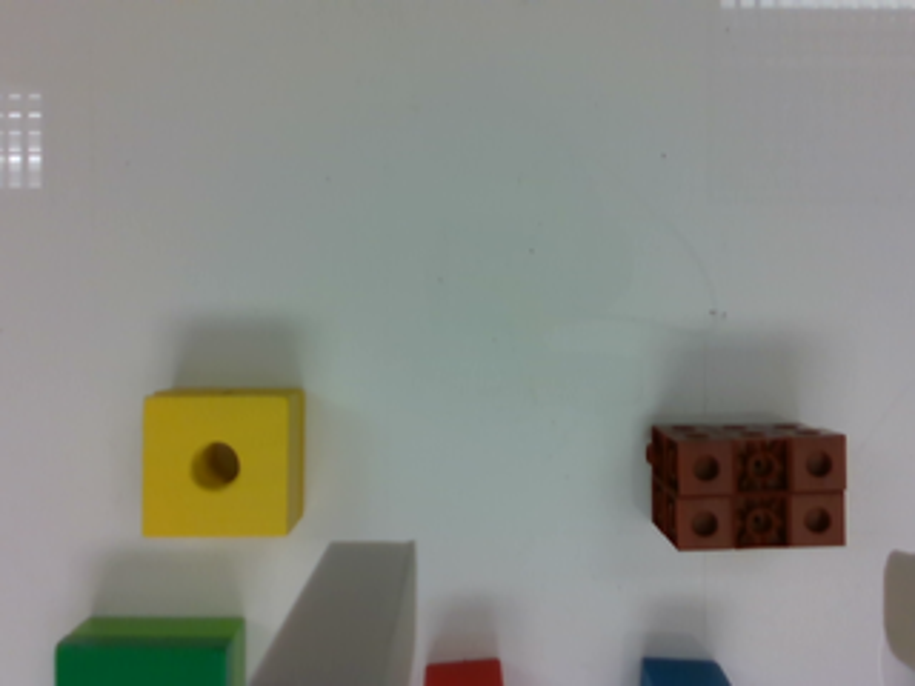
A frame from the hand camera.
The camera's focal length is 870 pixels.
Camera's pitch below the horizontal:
88°
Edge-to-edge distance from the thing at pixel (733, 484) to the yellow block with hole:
0.125 m
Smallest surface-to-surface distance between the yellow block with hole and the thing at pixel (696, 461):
0.125 m
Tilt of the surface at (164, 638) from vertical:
1°
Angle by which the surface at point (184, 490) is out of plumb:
89°
